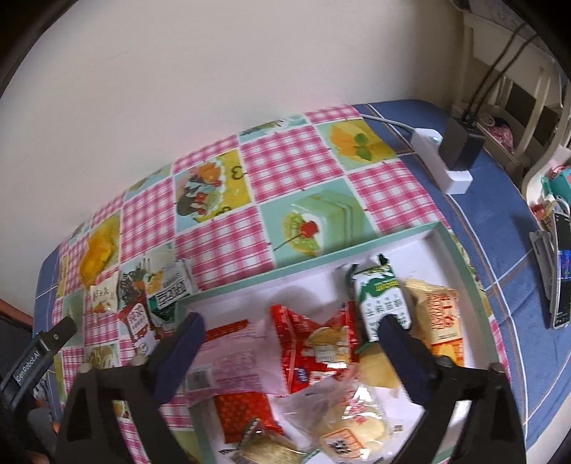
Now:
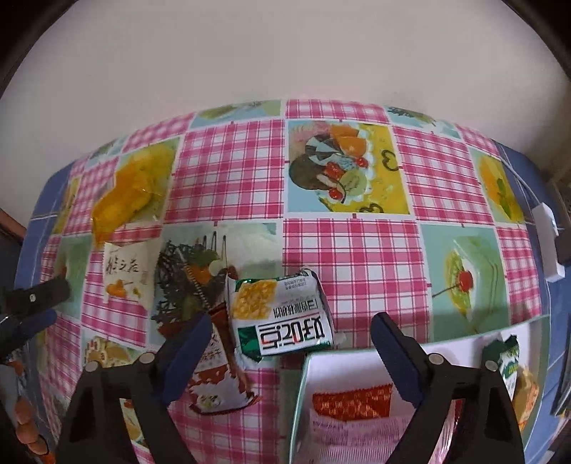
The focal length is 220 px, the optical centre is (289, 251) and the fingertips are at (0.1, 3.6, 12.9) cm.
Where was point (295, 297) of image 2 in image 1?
[171, 274]
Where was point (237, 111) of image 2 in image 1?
[149, 180]
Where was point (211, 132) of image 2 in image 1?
[136, 200]
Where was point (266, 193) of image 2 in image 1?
[166, 226]
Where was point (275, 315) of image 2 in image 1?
[163, 286]
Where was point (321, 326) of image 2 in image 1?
[184, 284]
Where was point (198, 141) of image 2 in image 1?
[130, 208]
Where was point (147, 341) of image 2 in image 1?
[119, 335]
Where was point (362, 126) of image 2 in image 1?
[218, 158]
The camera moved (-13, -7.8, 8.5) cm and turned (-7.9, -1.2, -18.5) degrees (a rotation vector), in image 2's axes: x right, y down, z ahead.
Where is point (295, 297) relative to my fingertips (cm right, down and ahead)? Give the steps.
In image 1: (171, 274)
Lens distortion: too large to triangulate
Depth by eye ~ 14.1 cm
Right of the camera = (x - centre x) * depth / focal length = (295 - 289) * 14.1 / 220 = 0.4 cm
Down from the camera = (y - centre y) * depth / focal length = (297 - 251) * 14.1 / 220 = 2.9 cm
Offset = (right, down, depth) - fingertips = (0.4, 2.9, 14.1) - (0.1, 3.6, 12.9) = (0.3, -0.7, 1.2) cm
Between the fingers? maybe
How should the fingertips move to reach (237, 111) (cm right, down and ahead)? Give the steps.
In image 1: (149, 180)
Lens distortion: too large to triangulate
Depth by eye ~ 23.1 cm
Right of the camera ~ -6.5 cm
Down from the camera ~ -17.6 cm
Offset = (right, down, depth) - fingertips = (-6.5, -17.6, 23.1) - (0.1, 3.6, 12.9) = (-6.6, -21.2, 10.2) cm
Between the fingers? no
